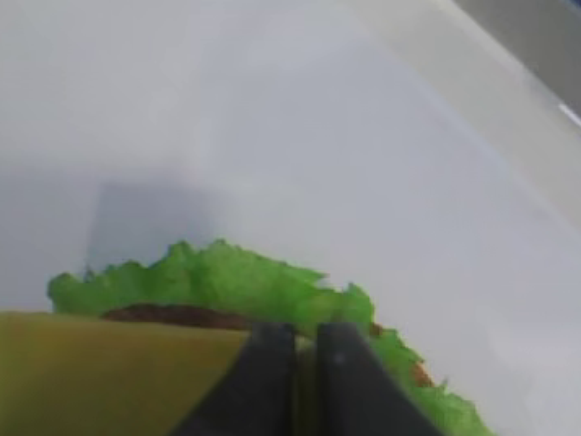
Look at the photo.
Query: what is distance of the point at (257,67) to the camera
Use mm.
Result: Approximately 204 mm.
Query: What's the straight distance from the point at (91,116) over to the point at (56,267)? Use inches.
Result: It comes to 1.6 in.
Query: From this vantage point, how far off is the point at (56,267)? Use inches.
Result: Approximately 7.9 in.
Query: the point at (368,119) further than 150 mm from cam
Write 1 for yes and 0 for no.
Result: 1
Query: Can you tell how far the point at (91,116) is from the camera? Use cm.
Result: That's 21.0 cm.
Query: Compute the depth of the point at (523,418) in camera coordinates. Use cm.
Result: 17.1 cm, roughly.
